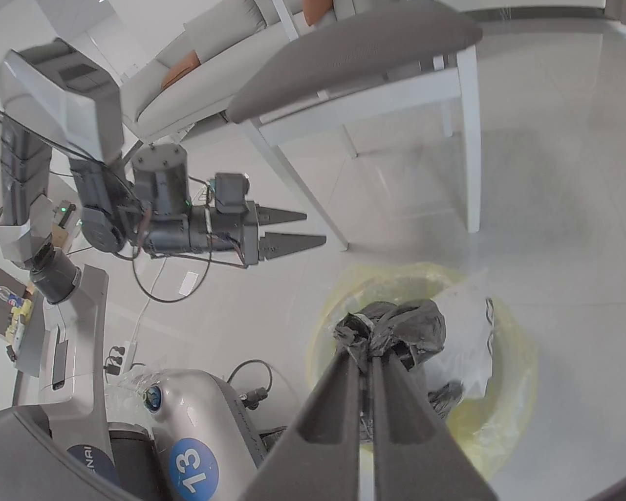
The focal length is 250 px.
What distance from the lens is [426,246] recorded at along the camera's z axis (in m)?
0.56

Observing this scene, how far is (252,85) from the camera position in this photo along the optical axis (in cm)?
37.8

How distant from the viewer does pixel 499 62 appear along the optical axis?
0.72 m

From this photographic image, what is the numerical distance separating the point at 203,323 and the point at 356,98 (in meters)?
0.79

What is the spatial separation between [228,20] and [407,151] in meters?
1.70

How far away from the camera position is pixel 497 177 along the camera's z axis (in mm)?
524

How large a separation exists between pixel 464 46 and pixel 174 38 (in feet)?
9.08

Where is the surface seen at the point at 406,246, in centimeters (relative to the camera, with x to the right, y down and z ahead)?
(22.4, -0.8, 58.3)

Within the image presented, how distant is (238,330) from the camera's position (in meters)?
0.72

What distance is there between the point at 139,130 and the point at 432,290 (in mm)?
2783

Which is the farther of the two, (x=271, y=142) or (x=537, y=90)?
(x=537, y=90)

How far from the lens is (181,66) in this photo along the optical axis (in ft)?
5.86

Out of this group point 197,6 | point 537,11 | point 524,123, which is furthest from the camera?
point 197,6

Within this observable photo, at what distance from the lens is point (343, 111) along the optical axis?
0.32 meters

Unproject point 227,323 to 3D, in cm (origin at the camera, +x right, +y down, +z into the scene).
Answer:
(-25.7, 21.8, 75.1)

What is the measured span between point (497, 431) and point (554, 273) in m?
0.38

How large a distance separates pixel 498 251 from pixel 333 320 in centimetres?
39.6

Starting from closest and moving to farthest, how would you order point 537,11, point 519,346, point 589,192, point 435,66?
point 519,346 < point 435,66 < point 589,192 < point 537,11

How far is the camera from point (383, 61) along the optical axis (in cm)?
23.4

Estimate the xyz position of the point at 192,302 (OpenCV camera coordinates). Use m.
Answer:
(-0.432, 0.188, 0.886)

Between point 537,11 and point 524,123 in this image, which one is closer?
point 524,123

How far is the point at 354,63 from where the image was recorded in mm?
248

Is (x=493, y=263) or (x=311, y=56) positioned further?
(x=493, y=263)
